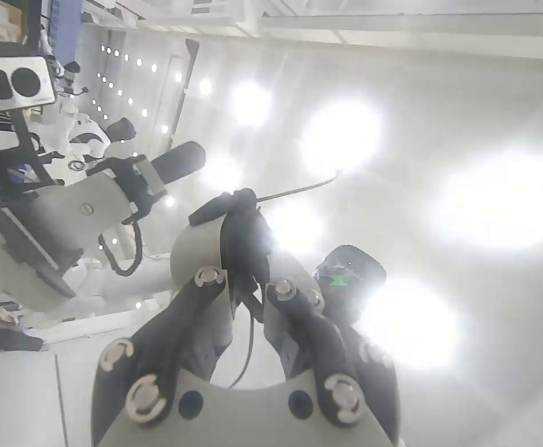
Give the 3D distance separating the surface at (473,148) and the surface at (177,2). Measure in centimeters.
Answer: 589 cm
Checking: how far is the surface at (369,232) from the surface at (277,146) in centimeters?
Answer: 205 cm
How far away does the surface at (473,148) sit from the point where this was shot in centimeters?
Answer: 301 cm
